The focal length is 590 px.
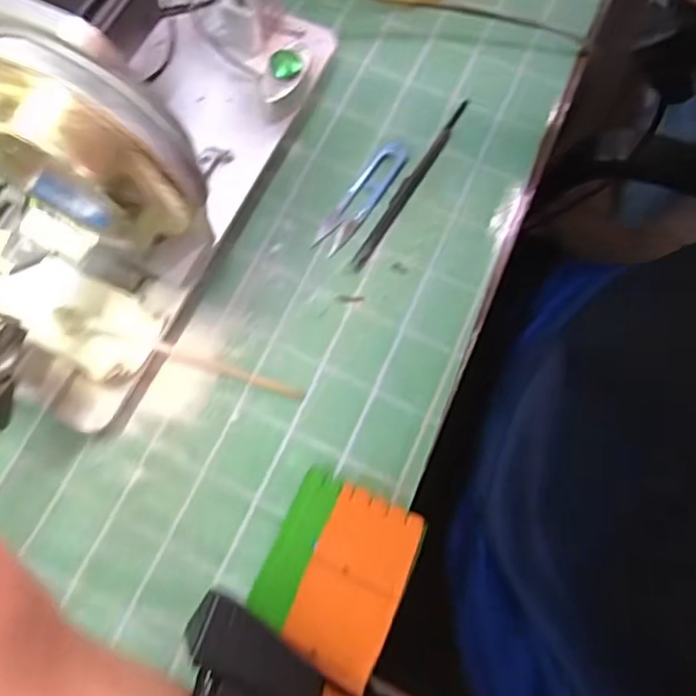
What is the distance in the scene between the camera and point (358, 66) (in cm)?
45.4

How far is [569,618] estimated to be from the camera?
408 millimetres

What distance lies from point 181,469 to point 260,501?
0.178ft

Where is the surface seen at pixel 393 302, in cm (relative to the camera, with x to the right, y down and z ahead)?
(3.0, -3.4, 41.3)

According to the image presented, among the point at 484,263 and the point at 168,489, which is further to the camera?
the point at 484,263

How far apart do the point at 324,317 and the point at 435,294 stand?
80mm

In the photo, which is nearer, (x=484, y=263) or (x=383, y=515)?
(x=383, y=515)

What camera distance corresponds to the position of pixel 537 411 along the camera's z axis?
1.349 ft

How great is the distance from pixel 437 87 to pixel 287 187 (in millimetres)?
150

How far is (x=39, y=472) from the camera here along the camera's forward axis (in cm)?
36.8

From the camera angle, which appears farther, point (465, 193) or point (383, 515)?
point (465, 193)

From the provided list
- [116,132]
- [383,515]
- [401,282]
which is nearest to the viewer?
[116,132]

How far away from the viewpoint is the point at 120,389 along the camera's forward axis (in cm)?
36.5

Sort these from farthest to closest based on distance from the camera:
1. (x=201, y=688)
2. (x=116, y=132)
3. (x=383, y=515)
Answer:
(x=383, y=515) > (x=201, y=688) > (x=116, y=132)

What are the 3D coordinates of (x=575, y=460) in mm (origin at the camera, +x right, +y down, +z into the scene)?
(143, 69, 399)

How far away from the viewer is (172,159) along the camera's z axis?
9.71 inches

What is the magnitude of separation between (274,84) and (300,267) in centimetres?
12.9

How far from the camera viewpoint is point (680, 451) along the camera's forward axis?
15.06 inches

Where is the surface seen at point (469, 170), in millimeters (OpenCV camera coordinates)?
(89, -135, 438)

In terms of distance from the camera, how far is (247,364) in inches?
15.41

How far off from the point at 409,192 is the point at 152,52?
0.747 feet

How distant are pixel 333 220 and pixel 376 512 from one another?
7.95 inches

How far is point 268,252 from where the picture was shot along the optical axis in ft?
1.366
